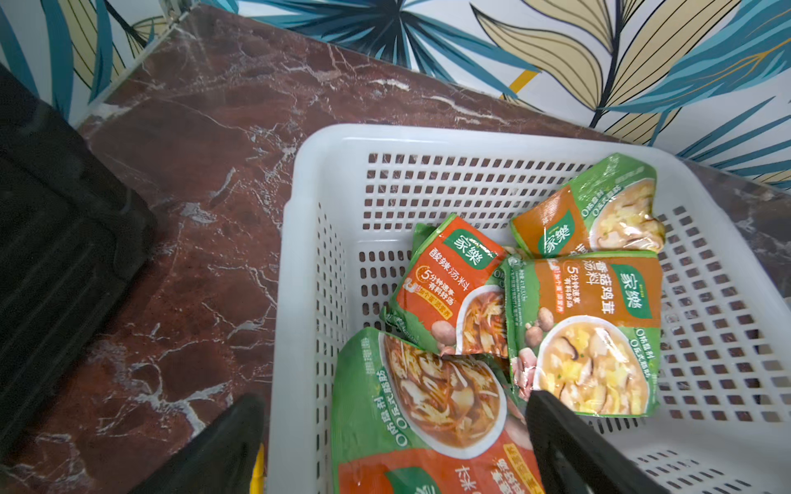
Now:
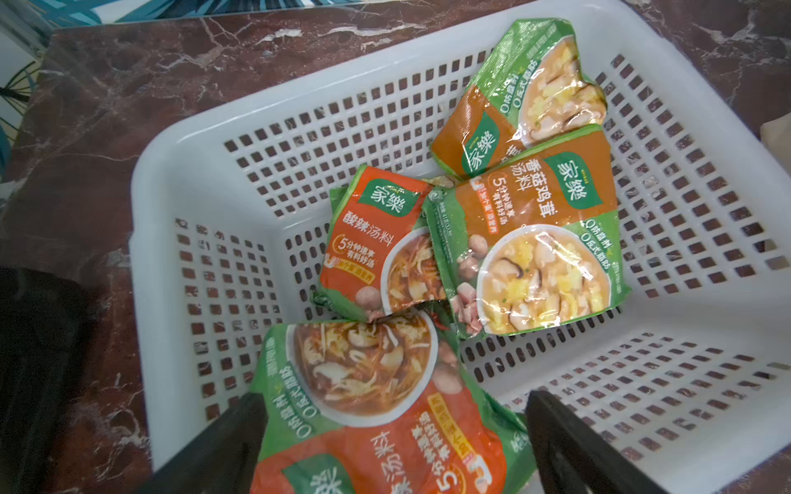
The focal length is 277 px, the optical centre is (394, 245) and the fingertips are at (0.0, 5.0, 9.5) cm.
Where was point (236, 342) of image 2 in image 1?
[329, 331]
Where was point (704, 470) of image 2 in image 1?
out of view
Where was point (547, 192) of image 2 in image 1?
[610, 293]
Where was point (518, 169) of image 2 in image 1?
[589, 265]
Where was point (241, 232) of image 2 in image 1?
[339, 231]
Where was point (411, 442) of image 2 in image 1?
[493, 484]
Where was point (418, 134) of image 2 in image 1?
[496, 206]
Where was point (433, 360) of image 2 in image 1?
[503, 411]
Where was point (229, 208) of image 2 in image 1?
[340, 207]
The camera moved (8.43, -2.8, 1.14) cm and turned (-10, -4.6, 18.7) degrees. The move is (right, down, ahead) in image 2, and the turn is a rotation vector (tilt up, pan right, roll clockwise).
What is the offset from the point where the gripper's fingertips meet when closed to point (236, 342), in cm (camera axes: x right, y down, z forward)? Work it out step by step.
Match in image 1: (329, 331)
Lens distortion: small
Corrected for the turn = (329, 331) rotated by (10, 4.6, -18.7) degrees = (376, 292)
Disparity in x = 376 - 236 = 140 px
Pixels from centre = 376 - 394 = -18 px
Depth = (focal length * move right - pixels from centre * move ahead) / disparity = (277 * 8.43 - (-18) * 1.14) / 140 = (2335.11 - (-20.52)) / 140 = 2355.63 / 140 = 16.8 cm
Right of the camera ≈ -9.6 cm
Down from the camera ≈ 5.5 cm
From the fingertips = (right, down, depth) - fingertips = (-9.6, 5.5, 16.8) - (0.0, 5.0, 9.5) = (-9.6, 0.5, 7.3) cm
Is that point where the fingertips would close? no
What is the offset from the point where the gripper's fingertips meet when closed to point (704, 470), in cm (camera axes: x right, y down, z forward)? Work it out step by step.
Match in image 1: out of view, so can't triangulate
Depth ≈ 12.0 cm
Right of the camera ≈ 13.5 cm
Down from the camera ≈ 9.1 cm
From the fingertips = (right, down, depth) - fingertips = (13.5, 9.1, 12.0) - (0.0, 5.0, 9.5) = (13.5, 4.1, 2.5) cm
Is that point where the fingertips would close? no
